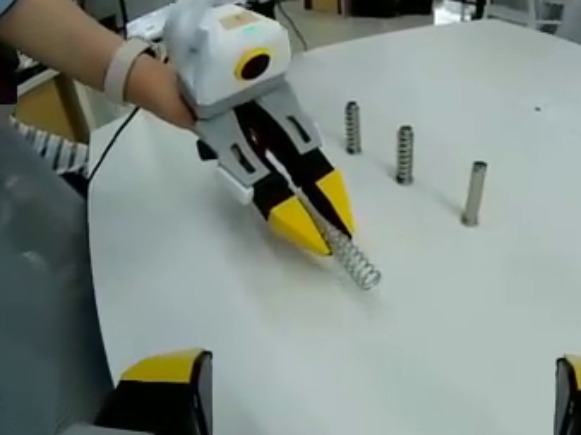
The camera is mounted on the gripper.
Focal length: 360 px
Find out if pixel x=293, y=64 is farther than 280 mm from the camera Yes.
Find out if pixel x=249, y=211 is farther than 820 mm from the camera No.
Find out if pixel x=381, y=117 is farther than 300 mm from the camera Yes.
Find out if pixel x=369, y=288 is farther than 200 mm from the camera Yes.
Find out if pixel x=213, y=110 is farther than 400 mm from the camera No.
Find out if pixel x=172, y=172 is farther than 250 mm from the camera Yes.
